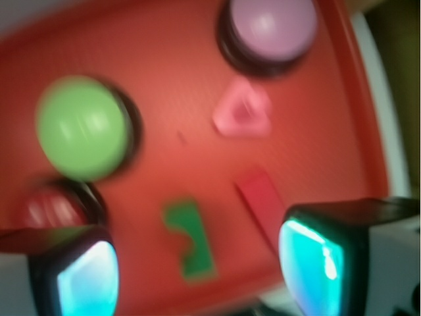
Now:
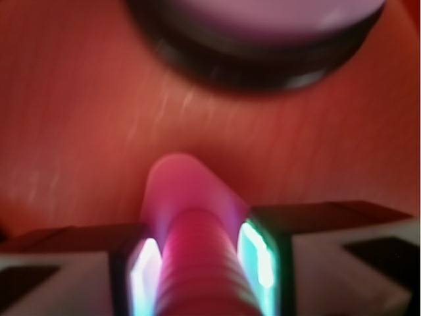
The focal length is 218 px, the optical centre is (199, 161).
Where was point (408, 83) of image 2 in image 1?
[321, 96]
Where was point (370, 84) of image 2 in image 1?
[301, 92]
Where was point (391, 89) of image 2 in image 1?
[311, 96]
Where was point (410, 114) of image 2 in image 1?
[319, 109]
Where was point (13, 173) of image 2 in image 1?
[150, 91]
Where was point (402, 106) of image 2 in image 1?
[316, 105]
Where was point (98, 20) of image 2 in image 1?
[201, 42]
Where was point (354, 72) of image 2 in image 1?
[295, 86]
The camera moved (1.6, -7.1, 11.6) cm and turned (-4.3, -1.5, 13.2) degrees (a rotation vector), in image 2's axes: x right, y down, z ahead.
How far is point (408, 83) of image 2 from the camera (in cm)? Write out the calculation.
In image 1: (321, 96)
Lens distortion: too large to triangulate
Depth by eye: about 8.1 cm
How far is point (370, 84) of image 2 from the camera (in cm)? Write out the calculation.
In image 1: (301, 92)
Lens distortion: too large to triangulate
Depth by eye: about 8.0 cm
